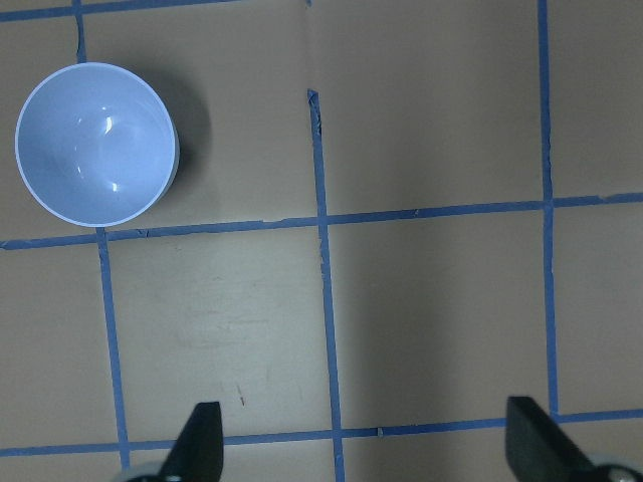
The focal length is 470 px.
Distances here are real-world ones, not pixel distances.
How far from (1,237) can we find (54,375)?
163 millimetres

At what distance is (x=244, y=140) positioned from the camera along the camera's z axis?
49.7cm

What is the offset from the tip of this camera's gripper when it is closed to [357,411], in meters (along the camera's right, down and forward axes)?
(0.024, 0.130, 0.358)

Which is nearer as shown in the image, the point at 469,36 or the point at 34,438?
the point at 469,36

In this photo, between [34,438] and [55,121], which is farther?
[34,438]

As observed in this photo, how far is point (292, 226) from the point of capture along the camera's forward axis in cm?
50.4

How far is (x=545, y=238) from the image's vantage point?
0.498 metres

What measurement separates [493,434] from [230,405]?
0.967 feet

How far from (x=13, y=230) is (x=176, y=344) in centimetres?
21.7

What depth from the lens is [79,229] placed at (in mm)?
507

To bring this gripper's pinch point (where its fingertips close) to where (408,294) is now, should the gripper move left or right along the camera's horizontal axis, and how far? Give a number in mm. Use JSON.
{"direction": "right", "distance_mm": 79}

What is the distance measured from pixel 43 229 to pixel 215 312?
208 mm

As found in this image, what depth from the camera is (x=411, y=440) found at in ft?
1.706

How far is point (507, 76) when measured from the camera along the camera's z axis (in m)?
0.487

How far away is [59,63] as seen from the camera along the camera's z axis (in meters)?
0.493

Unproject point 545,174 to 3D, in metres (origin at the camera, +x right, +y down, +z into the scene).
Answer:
(0.234, -0.073, 0.493)

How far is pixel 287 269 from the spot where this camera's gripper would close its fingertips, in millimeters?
352

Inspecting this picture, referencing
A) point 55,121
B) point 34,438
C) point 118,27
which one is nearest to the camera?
point 55,121

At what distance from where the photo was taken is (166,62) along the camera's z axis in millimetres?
492

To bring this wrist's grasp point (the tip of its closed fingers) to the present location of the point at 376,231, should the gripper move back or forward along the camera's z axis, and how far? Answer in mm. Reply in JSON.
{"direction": "forward", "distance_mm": 342}

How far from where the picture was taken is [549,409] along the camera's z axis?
1.682 feet

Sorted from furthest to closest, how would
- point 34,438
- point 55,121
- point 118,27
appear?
point 34,438 > point 118,27 > point 55,121

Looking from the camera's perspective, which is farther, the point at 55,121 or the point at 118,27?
the point at 118,27

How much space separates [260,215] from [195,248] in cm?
8.0

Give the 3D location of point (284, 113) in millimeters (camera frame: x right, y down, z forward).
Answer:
(-42, -137, 494)

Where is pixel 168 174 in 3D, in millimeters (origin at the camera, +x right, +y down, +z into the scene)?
(-144, -63, 430)

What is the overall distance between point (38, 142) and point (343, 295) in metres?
0.339
